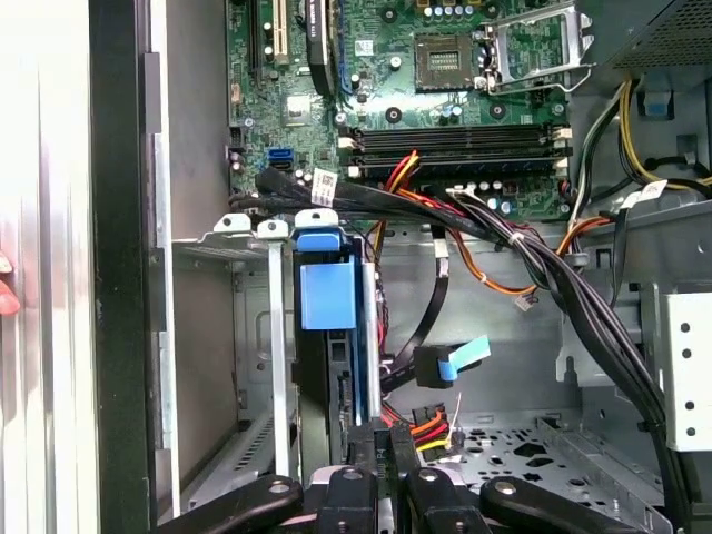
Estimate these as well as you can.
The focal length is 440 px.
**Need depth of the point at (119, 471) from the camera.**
15.8 centimeters

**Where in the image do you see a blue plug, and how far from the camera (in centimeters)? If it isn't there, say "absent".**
(457, 358), 15.3 centimeters

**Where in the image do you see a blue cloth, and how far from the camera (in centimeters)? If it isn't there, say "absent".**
absent

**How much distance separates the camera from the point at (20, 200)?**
33.9 centimeters

